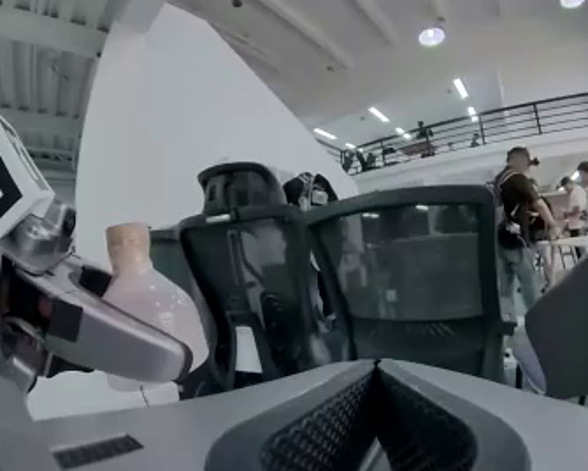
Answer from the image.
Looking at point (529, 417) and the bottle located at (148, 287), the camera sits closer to point (529, 417).
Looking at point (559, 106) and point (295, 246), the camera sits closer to point (295, 246).
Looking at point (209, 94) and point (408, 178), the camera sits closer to point (209, 94).
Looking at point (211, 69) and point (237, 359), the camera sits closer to point (237, 359).
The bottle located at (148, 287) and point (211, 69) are 3.01 m apart.
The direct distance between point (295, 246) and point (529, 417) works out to 0.75 m.
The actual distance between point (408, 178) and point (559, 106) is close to 3.53 m.
